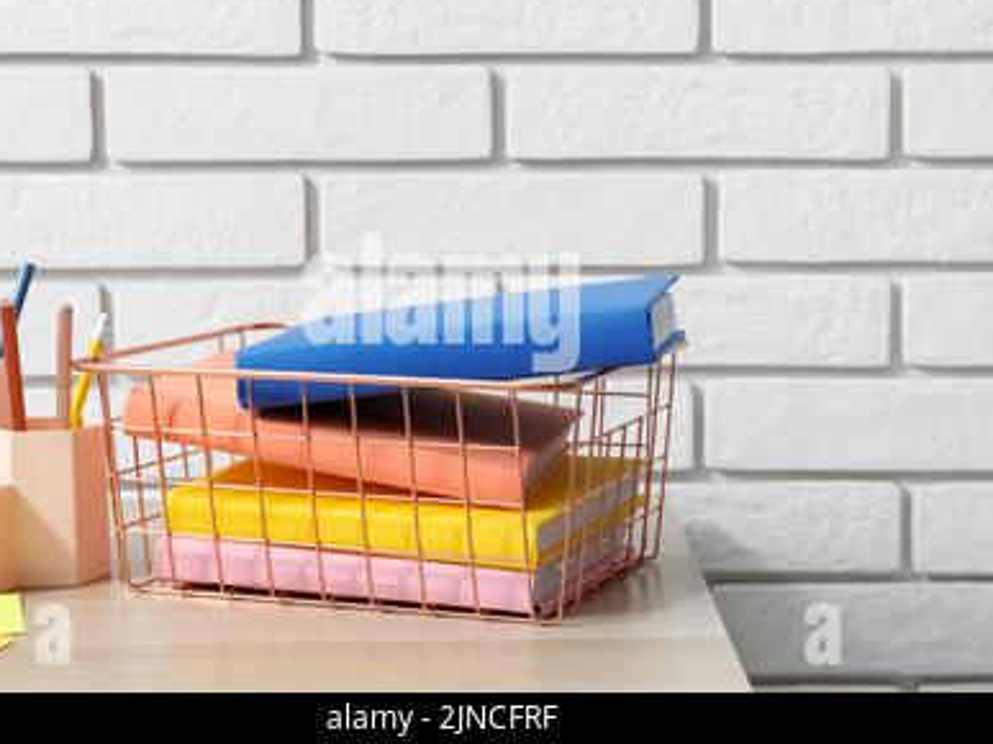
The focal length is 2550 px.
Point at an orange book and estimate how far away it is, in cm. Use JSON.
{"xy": [375, 437], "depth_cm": 137.3}
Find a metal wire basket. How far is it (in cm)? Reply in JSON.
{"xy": [365, 509], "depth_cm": 136.8}
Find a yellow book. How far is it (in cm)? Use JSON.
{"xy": [398, 524], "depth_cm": 135.6}
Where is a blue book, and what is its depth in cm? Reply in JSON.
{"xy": [473, 342], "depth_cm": 133.3}
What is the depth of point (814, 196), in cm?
166.7
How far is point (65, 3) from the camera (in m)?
1.669
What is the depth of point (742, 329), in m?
1.680
